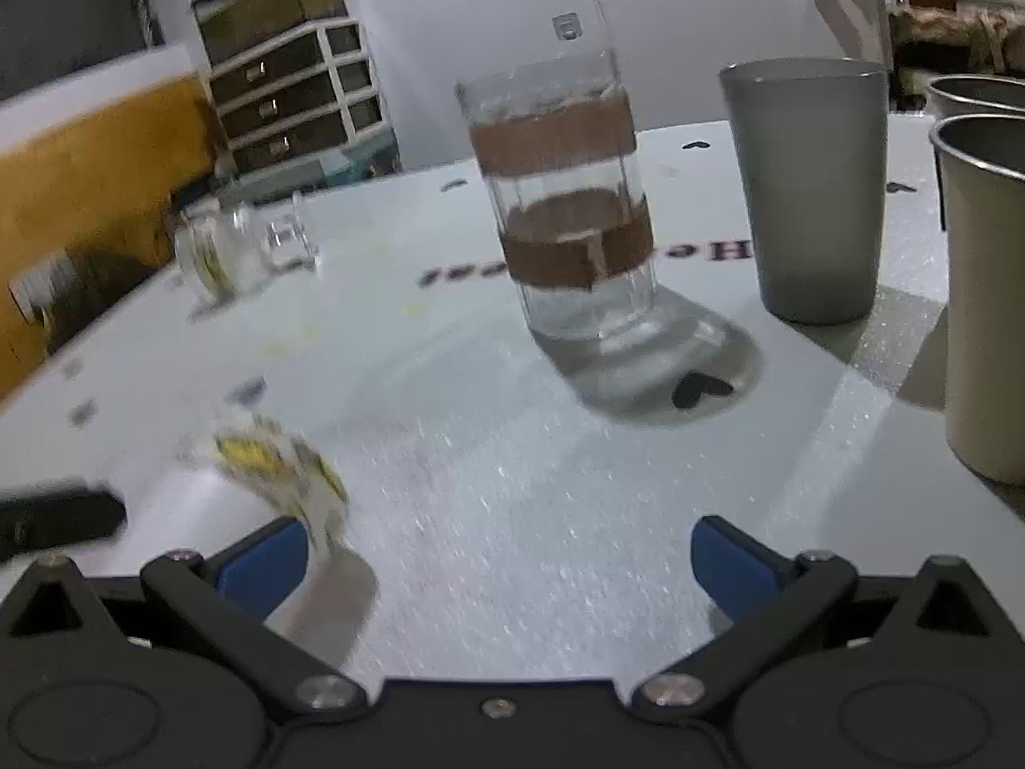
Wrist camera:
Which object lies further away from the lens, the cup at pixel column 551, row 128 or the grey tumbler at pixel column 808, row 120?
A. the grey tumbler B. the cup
B
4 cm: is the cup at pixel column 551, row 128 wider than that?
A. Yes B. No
A
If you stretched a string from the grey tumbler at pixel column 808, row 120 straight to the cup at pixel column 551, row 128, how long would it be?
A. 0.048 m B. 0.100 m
B
